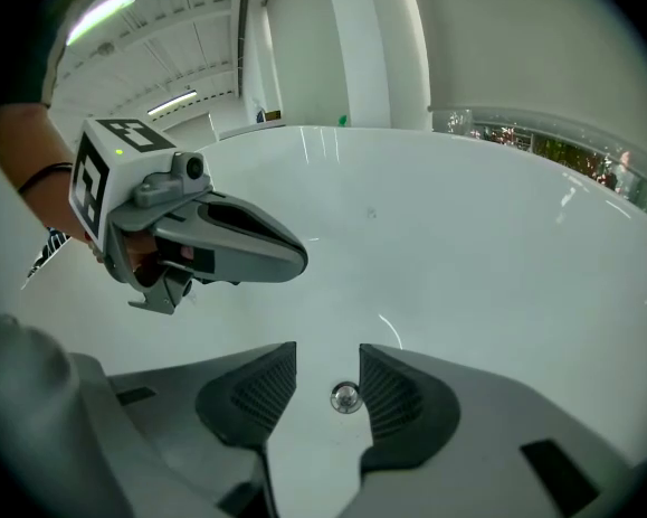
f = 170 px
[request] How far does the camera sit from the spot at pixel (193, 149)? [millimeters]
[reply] 3355 mm
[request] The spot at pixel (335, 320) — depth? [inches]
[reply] 19.4 in
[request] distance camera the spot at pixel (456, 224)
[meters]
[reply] 0.215 m
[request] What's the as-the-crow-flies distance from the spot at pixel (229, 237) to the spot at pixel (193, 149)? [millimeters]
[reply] 5494 mm
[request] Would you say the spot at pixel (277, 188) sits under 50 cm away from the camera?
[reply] no
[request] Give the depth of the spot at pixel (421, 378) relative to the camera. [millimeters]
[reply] 58 mm
